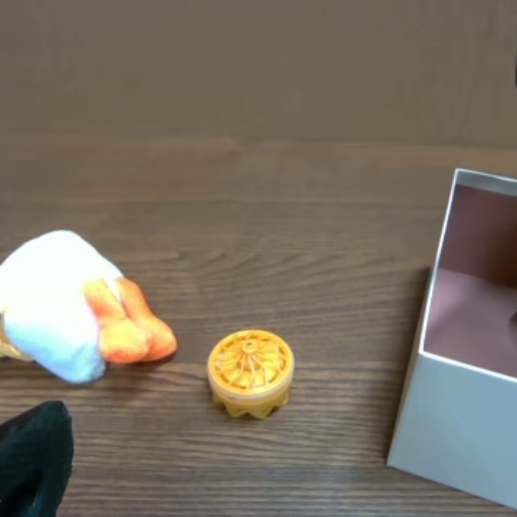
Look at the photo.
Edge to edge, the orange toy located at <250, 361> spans 1.9 inches.
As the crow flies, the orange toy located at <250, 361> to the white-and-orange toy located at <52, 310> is 4.5 inches.
